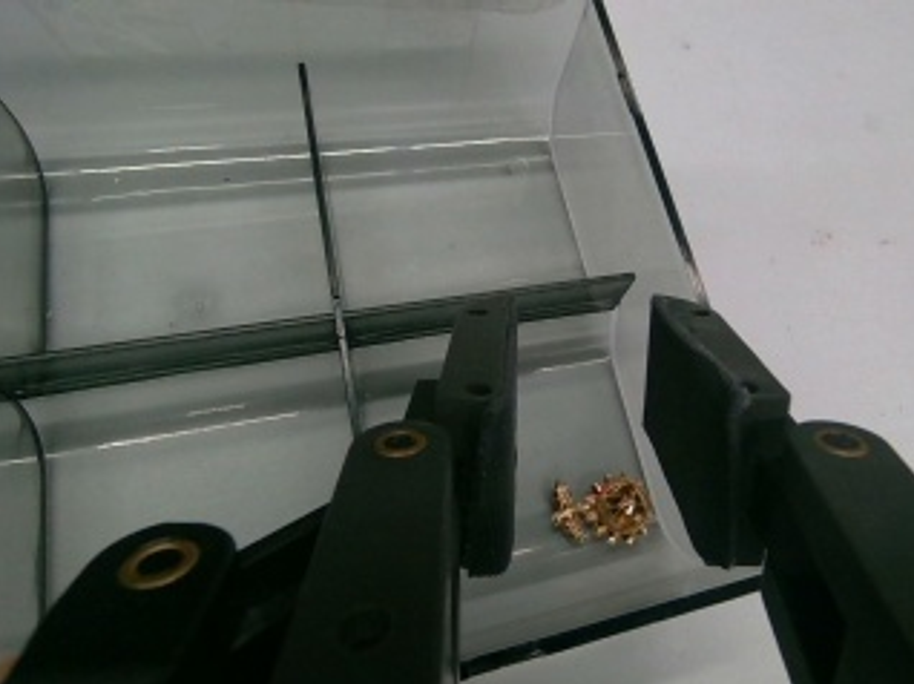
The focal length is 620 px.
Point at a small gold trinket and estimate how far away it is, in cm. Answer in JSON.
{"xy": [607, 510], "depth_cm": 13.4}
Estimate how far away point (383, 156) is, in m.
0.153
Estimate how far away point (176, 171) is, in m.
0.141
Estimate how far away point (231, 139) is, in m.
0.146
